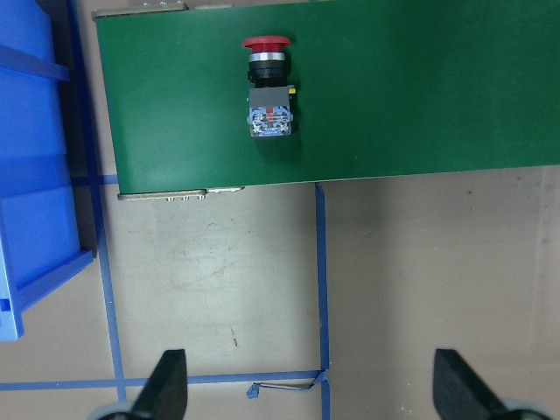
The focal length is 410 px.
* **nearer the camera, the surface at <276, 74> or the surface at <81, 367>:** surface at <276, 74>
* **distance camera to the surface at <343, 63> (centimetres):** 34.8
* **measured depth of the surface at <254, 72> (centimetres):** 33.7
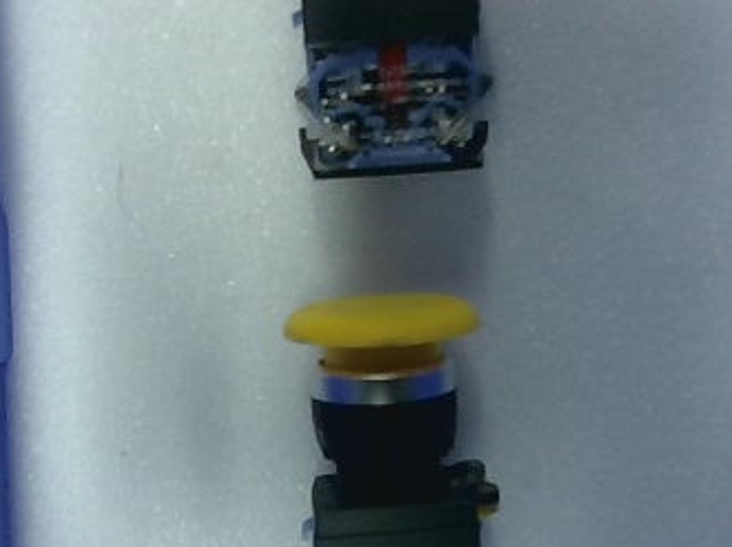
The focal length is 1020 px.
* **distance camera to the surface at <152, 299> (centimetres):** 22.3
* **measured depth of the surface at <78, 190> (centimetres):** 22.1
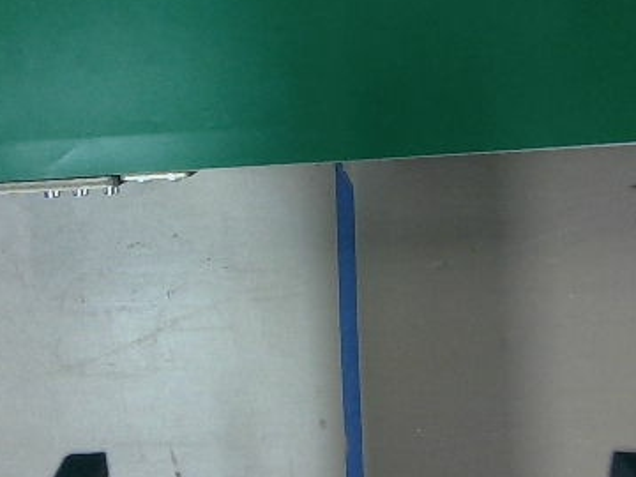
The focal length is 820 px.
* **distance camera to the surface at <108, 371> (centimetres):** 47.6
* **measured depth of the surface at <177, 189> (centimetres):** 45.6
